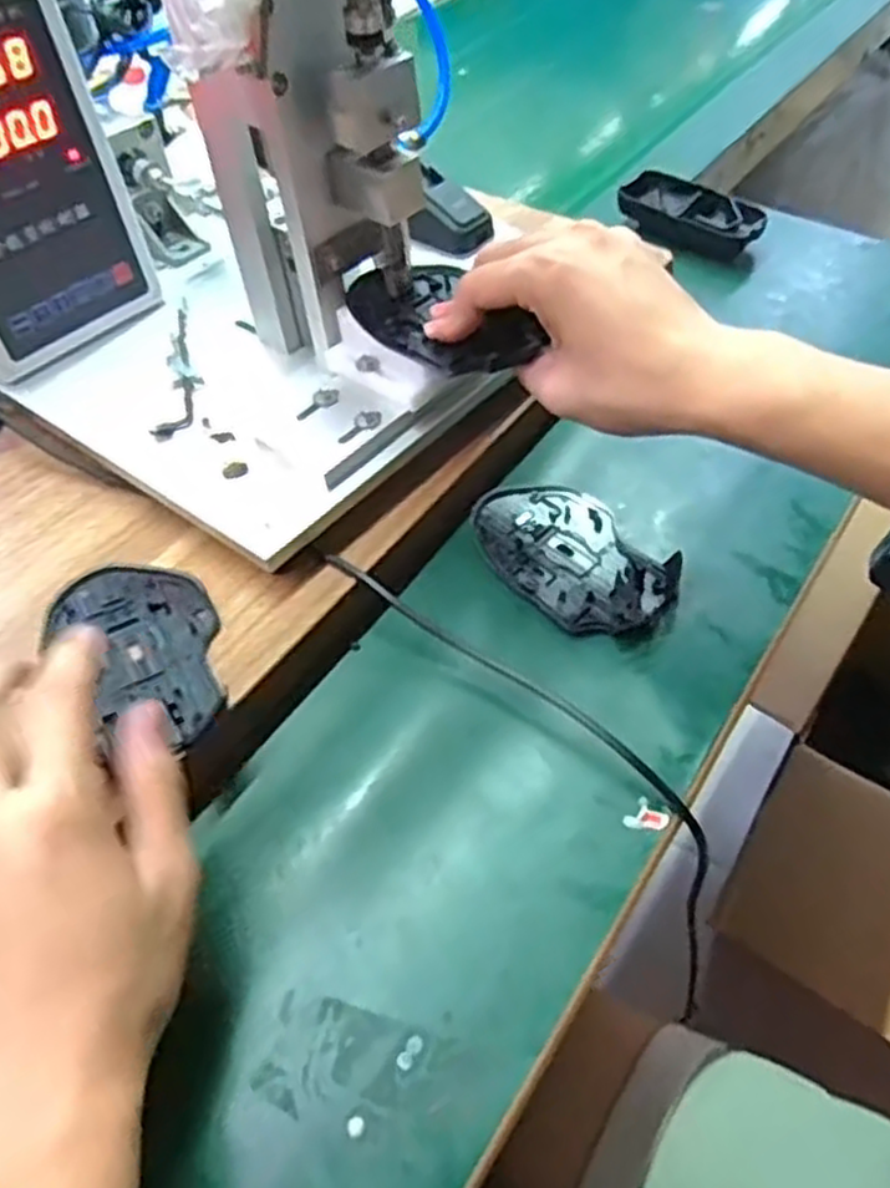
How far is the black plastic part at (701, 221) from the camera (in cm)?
68.1
